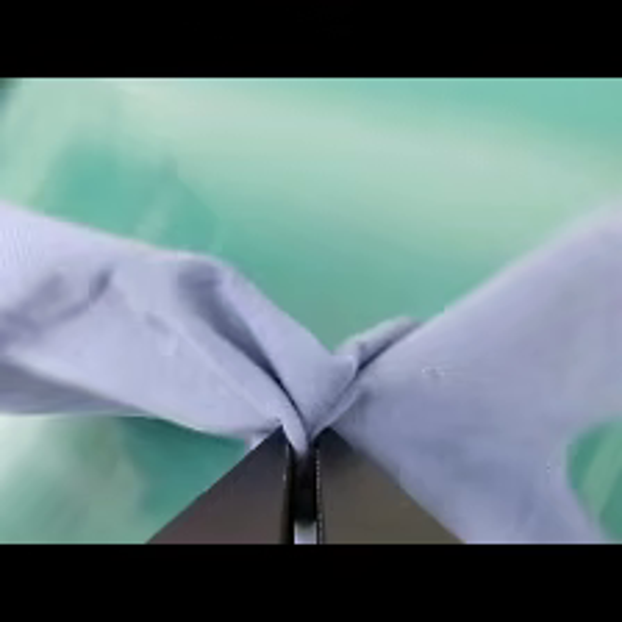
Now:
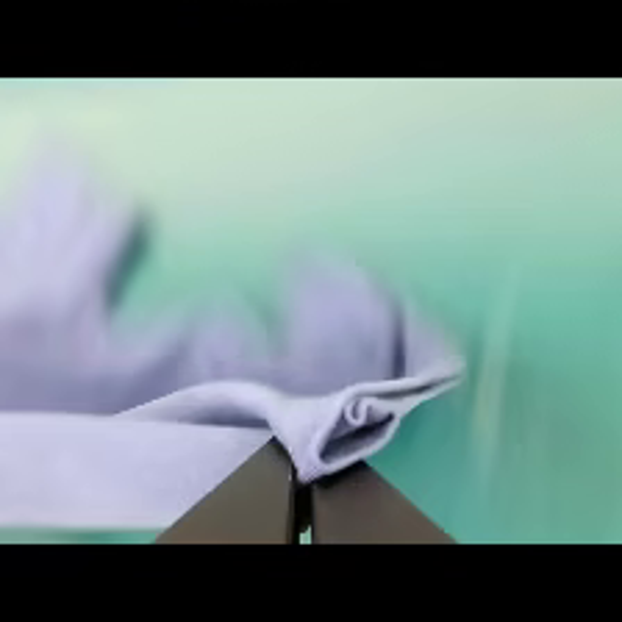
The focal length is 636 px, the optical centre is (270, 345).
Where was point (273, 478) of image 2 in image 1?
on the gripper
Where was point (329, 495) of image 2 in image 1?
on the gripper
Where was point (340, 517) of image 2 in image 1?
on the gripper
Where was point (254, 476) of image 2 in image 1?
on the gripper
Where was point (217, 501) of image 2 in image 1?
on the gripper
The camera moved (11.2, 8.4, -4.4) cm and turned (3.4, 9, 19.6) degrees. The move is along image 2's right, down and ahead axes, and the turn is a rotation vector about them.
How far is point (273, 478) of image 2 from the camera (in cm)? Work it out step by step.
In image 1: it moves with the camera, so can't triangulate
Depth by eye ~ 13.0 cm
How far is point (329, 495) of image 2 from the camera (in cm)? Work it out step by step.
In image 1: it moves with the camera, so can't triangulate
Depth by eye ~ 12.5 cm
